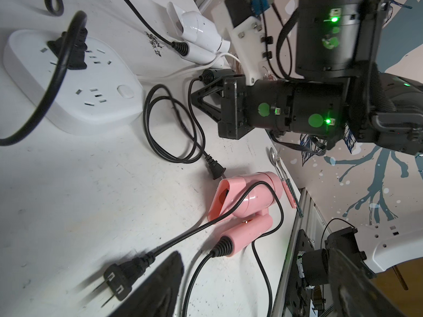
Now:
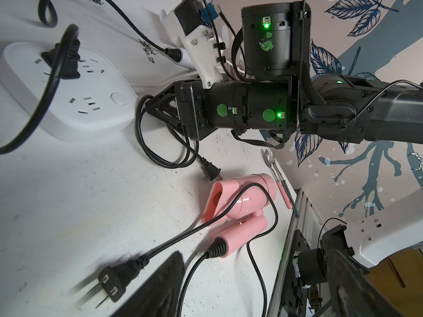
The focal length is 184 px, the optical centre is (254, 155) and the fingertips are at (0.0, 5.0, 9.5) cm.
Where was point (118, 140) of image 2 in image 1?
[125, 134]
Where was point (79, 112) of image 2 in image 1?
[85, 104]
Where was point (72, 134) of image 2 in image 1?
[78, 127]
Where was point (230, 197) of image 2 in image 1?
[237, 195]
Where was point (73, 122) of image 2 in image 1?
[80, 114]
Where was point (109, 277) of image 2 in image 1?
[115, 275]
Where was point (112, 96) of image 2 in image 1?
[119, 89]
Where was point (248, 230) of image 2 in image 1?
[254, 229]
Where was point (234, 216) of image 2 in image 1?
[240, 215]
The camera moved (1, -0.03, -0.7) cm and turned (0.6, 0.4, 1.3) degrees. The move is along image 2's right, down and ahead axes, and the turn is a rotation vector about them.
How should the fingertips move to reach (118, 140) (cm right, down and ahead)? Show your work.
Match in image 1: (125, 134)
Lens distortion: small
With the camera's turn undone = (125, 134) rotated by (-0.6, -0.4, -1.3) degrees = (123, 139)
Disparity in x = 123 - 118 = 5 px, too small to triangulate
Depth by eye ≈ 23.4 cm
Right of the camera ≈ -17.3 cm
Down from the camera ≈ -1.7 cm
From the fingertips = (right, down, depth) - fingertips = (-17.3, -1.7, 23.4) - (0.0, 5.0, 9.5) = (-17.3, -6.7, 13.9) cm
Between the fingers? no
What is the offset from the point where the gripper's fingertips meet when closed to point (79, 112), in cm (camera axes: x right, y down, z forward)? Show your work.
Match in image 1: (85, 104)
Lens distortion: small
With the camera's turn undone = (85, 104) rotated by (-0.6, -0.4, -1.3) degrees = (82, 110)
Disparity in x = 82 - 79 = 3 px, too small to triangulate
Depth by eye ≈ 18.5 cm
Right of the camera ≈ -17.7 cm
Down from the camera ≈ -4.0 cm
From the fingertips = (right, down, depth) - fingertips = (-17.7, -4.0, 18.5) - (0.0, 5.0, 9.5) = (-17.7, -9.0, 9.0) cm
Between the fingers? no
